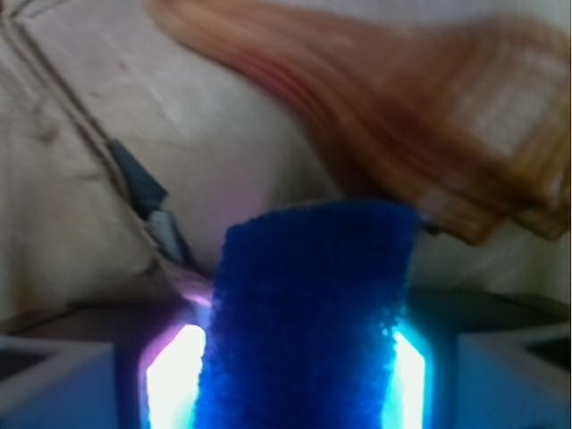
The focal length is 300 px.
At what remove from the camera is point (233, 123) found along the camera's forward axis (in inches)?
2.42

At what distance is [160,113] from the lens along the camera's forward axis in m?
0.060

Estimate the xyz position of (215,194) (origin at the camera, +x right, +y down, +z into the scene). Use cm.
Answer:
(-1.2, -0.5, 6.5)

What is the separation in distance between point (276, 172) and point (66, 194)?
4.8cm

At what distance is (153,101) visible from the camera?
60 millimetres

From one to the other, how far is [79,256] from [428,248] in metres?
0.083

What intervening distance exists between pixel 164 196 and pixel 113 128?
0.017 meters

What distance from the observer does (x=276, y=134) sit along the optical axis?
0.205 feet

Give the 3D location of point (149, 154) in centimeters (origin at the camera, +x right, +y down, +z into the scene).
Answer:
(-2.6, -1.4, 6.2)

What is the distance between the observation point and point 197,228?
0.219 ft

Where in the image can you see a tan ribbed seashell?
[430, 116]

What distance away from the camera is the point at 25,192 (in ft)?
0.208

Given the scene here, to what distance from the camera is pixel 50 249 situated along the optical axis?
0.220 ft

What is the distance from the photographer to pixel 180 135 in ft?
0.202

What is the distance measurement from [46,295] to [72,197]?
0.027 m
